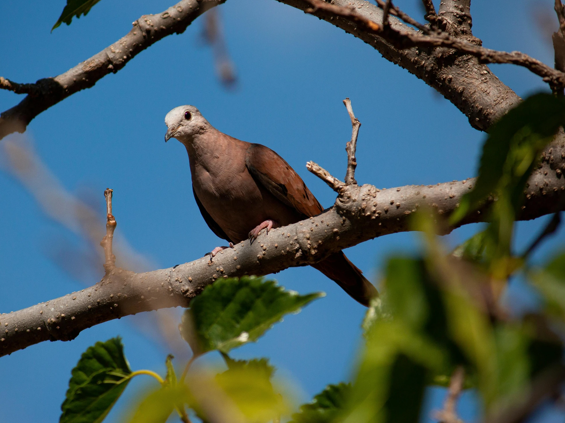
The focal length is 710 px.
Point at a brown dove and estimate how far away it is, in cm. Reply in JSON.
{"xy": [252, 193], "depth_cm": 43.6}
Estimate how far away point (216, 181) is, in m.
0.447
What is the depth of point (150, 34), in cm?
38.3
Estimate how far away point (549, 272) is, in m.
0.159
